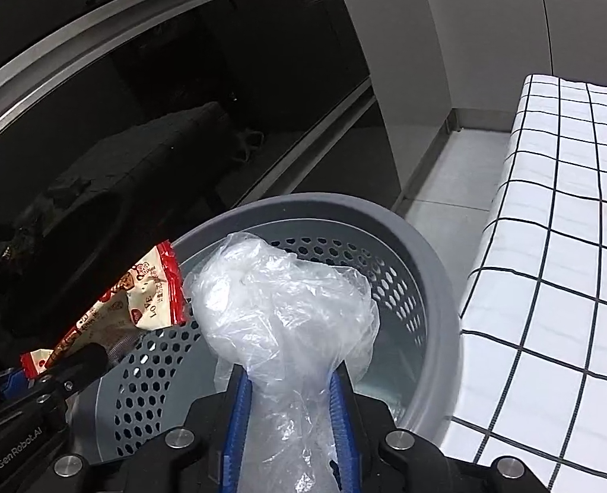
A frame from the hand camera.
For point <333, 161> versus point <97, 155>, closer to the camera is point <97, 155>.
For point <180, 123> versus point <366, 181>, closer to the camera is point <180, 123>.
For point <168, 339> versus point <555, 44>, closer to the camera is point <168, 339>.
